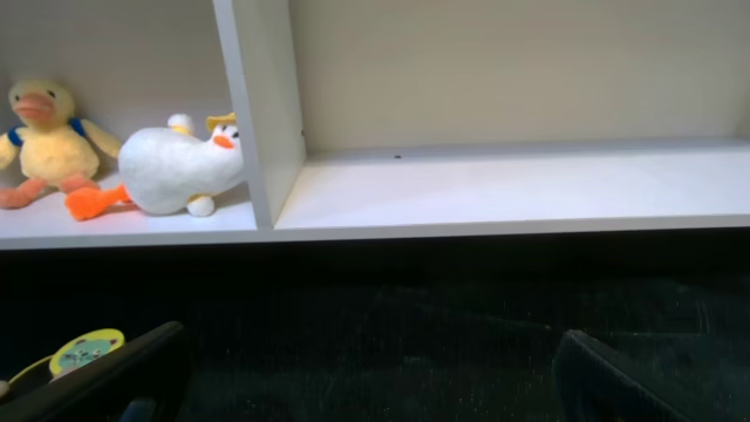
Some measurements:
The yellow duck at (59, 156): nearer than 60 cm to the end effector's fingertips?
yes
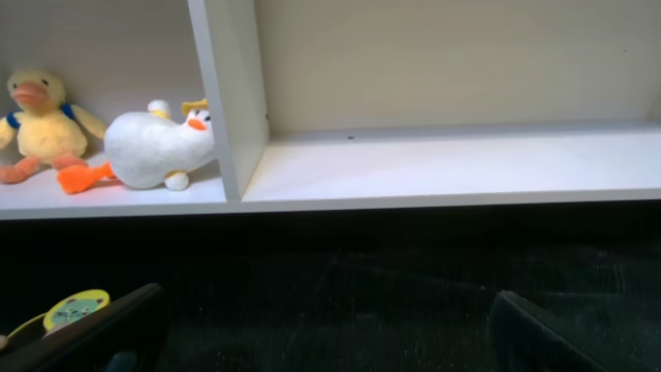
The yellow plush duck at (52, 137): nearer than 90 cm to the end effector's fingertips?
yes
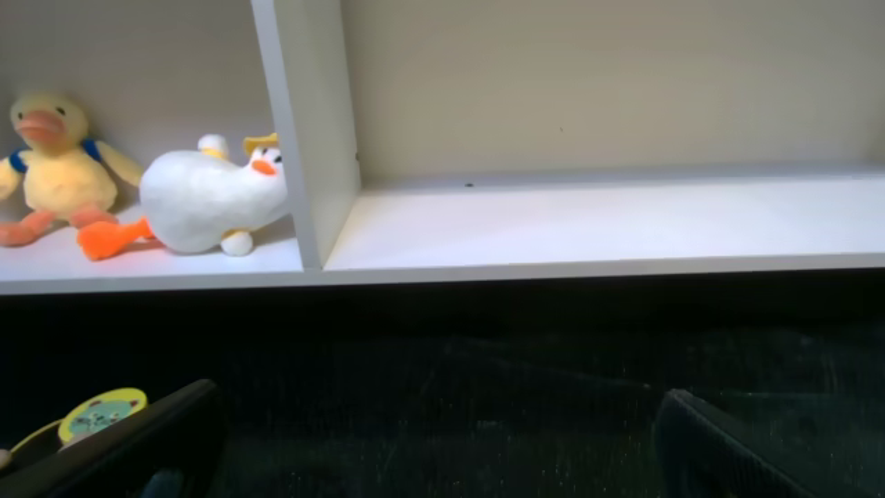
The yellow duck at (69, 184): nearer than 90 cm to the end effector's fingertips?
yes
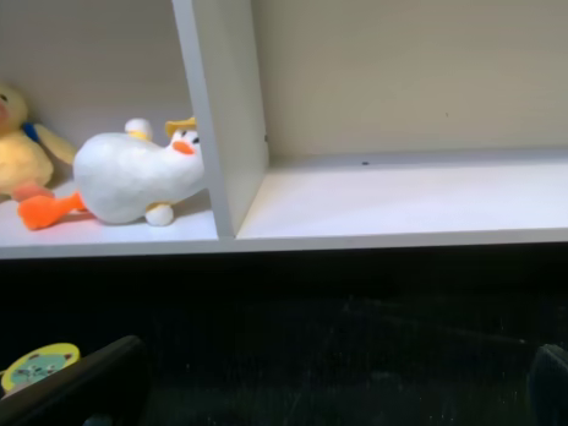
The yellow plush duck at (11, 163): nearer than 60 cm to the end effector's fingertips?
yes
